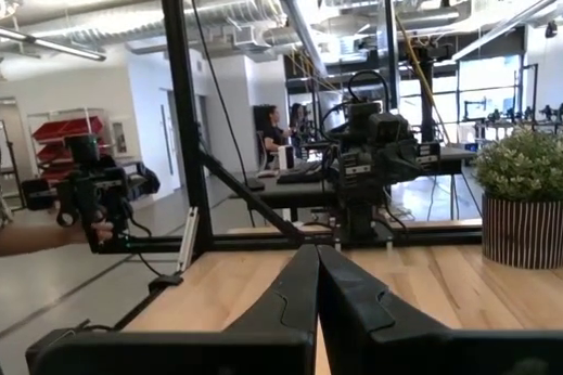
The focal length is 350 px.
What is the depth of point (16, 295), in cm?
268.0
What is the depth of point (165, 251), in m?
0.840
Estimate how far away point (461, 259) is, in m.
0.650
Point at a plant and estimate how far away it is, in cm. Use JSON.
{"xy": [530, 169], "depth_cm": 55.2}
